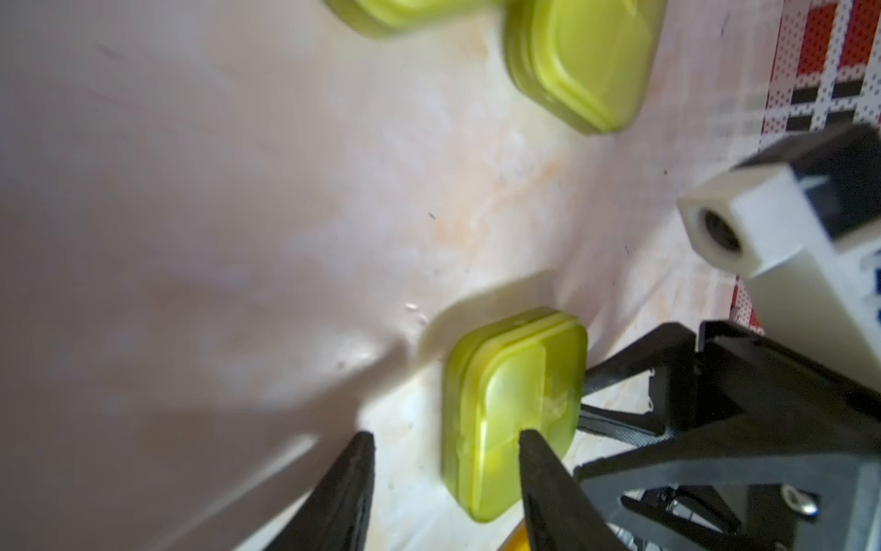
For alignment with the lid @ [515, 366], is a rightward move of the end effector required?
yes
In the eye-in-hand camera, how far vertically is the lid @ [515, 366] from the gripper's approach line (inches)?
0.3 up
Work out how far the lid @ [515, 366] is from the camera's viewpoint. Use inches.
4.4
